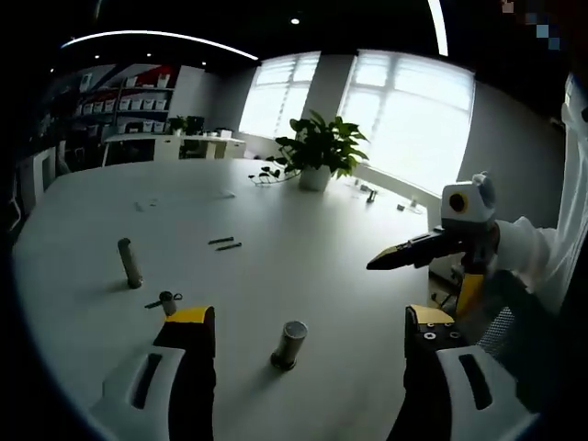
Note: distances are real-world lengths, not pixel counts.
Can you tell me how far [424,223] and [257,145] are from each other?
11.208 ft

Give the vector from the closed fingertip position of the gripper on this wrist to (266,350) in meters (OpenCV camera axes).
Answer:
(-0.046, 0.079, 0.061)

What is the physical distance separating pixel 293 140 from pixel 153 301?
762mm

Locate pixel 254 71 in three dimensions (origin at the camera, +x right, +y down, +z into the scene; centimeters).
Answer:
(-115.0, -343.7, 325.6)

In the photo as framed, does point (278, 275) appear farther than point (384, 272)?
No

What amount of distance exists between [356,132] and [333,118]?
6.693 feet

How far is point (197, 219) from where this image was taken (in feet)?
1.238

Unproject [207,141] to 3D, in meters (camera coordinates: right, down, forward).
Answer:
(-1.947, -1.638, 3.221)

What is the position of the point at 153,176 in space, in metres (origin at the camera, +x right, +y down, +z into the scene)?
(-0.556, -0.173, 0.534)

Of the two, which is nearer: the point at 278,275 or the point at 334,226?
the point at 278,275

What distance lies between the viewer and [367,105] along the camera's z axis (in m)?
2.209

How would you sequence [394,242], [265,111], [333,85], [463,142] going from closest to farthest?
1. [394,242]
2. [463,142]
3. [333,85]
4. [265,111]

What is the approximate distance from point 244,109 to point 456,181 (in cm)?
416.2

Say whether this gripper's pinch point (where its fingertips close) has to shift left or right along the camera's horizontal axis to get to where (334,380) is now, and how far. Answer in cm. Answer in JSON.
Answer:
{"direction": "right", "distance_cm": 2.7}

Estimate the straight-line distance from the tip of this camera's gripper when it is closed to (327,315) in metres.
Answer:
0.151

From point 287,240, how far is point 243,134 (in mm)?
4097

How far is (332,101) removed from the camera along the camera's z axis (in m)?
2.427

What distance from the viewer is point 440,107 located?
1.644 metres

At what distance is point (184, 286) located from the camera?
8.46 inches

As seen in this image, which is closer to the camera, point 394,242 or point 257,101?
point 394,242

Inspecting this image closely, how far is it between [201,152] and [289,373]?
422.9 cm

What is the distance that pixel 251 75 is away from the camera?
3.341m

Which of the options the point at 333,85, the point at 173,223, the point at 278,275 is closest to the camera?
the point at 278,275

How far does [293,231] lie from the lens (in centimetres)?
45.1

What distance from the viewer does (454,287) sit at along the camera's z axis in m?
1.767

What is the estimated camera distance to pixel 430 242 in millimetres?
220

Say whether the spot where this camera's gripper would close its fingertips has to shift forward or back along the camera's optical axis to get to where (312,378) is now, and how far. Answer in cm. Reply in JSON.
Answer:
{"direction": "forward", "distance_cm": 4.1}
